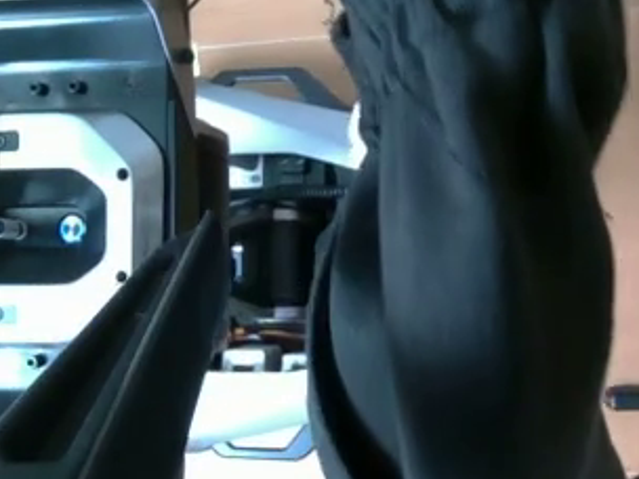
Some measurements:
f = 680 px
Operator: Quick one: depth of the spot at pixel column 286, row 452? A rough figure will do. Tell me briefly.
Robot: About 1075 mm from the camera.
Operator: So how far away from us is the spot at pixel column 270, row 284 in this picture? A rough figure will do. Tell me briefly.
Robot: Estimated at 1167 mm.
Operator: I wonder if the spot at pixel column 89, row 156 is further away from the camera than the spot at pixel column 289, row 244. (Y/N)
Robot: N
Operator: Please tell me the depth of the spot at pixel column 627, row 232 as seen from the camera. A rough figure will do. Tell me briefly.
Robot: 1156 mm.
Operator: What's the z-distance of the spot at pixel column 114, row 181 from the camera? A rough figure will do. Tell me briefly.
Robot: It's about 461 mm away.
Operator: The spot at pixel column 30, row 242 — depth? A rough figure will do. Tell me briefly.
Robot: Close to 483 mm.
